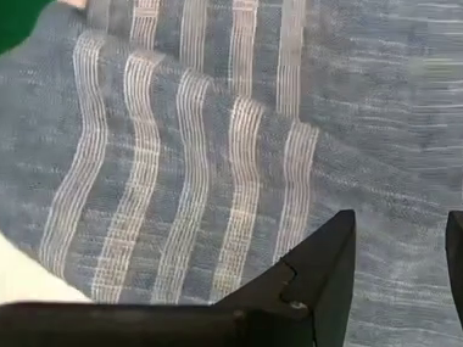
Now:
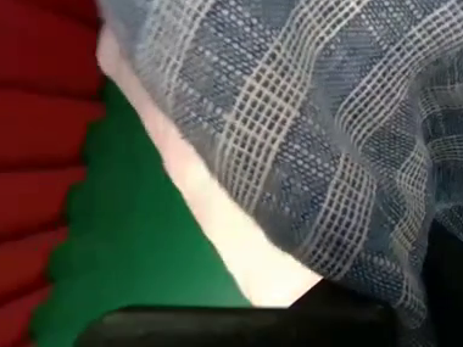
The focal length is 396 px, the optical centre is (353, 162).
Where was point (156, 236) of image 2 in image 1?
out of view
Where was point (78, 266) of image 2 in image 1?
out of view
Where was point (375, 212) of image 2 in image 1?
moved
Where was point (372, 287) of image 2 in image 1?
on the gripper
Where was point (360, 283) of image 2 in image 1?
on the gripper
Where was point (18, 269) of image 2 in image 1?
out of view
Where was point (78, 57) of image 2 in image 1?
out of view
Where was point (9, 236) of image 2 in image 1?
out of view
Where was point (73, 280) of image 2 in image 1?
out of view
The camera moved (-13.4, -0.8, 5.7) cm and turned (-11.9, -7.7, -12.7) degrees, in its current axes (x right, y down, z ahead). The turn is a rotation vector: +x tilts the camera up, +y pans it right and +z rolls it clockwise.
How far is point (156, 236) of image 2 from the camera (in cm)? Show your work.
Match in image 1: out of view, so can't triangulate
Depth ≈ 19.3 cm
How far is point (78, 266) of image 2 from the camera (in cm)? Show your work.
Match in image 1: out of view, so can't triangulate
Depth ≈ 19.9 cm
